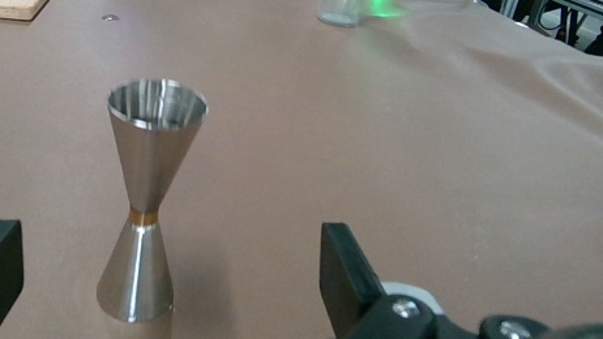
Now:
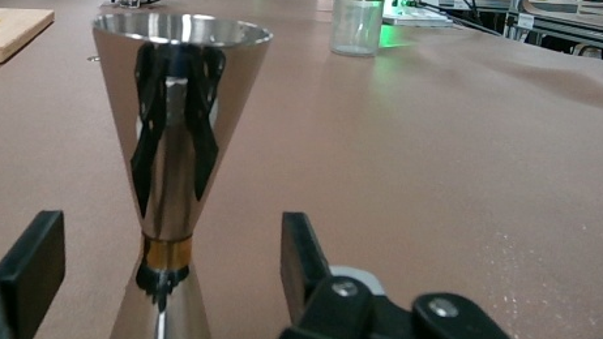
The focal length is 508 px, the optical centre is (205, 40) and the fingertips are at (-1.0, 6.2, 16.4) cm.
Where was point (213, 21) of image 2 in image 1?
[178, 90]
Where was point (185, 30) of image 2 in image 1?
[160, 104]
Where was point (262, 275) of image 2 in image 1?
[220, 226]
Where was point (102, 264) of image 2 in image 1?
[108, 206]
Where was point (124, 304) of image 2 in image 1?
[120, 238]
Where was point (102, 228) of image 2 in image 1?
[109, 180]
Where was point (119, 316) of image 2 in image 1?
[116, 245]
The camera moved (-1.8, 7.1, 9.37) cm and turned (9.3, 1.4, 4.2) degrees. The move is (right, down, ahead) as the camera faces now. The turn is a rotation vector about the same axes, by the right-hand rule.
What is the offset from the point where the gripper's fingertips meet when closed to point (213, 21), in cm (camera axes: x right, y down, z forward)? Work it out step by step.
Match in image 1: (178, 90)
Lens distortion: small
Without the rotation = (178, 90) rotated by (-9.3, -1.4, -4.2) degrees = (171, 178)
Parallax in y = 178 - 21 = 157 px
Pixels from centre = 178 - 40 = 138 px
Depth = (focal length · move down - pixels from centre · move ahead) / parallax = (508 · 7.1 - 138 · 9.37) / 157 = (3606.8 - 1293.06) / 157 = 2313.74 / 157 = 14.7 cm
Right of the camera = (x - centre x) · depth / focal length = (213 - 205) · 14.7 / 508 = 0.2 cm
Down from the camera = (y - centre y) · depth / focal length = (21 - 40) · 14.7 / 508 = -0.5 cm
Offset = (right, down, depth) - fingertips = (0.2, -0.5, 14.7) - (-1.0, 6.2, 16.4) = (1.2, -6.7, -1.7) cm
Between the fingers? no
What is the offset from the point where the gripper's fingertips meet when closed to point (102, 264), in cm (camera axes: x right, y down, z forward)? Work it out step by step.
Match in image 1: (108, 206)
Lens distortion: small
Without the rotation = (108, 206) rotated by (-9.3, -1.4, -4.2) degrees = (104, 312)
Parallax in y = 312 - 264 = 48 px
Pixels from centre = 312 - 40 = 272 px
Depth = (focal length · move down - pixels from centre · move ahead) / parallax = (508 · 7.1 - 272 · 9.37) / 48 = (3606.8 - 2548.64) / 48 = 1058.16 / 48 = 22.0 cm
Right of the camera = (x - centre x) · depth / focal length = (102 - 205) · 22.0 / 508 = -4.5 cm
Down from the camera = (y - centre y) · depth / focal length = (264 - 40) · 22.0 / 508 = 9.7 cm
Offset = (right, down, depth) - fingertips = (-4.5, 9.7, 22.0) - (-1.0, 6.2, 16.4) = (-3.5, 3.5, 5.6) cm
Between the fingers? no
